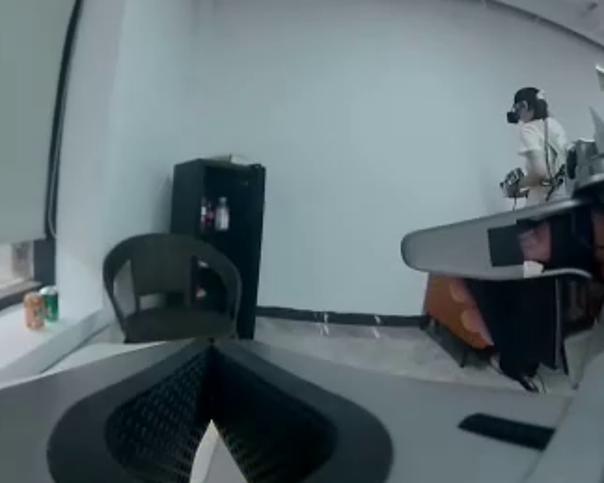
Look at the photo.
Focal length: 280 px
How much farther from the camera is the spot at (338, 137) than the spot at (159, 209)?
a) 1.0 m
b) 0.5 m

b

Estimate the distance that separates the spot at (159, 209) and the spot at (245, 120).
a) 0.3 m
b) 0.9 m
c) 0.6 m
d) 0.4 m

b

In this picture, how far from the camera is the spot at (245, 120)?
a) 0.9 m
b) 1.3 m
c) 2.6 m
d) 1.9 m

d

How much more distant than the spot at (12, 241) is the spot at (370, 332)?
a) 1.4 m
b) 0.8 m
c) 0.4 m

a

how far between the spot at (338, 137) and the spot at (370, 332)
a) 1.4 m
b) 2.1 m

a

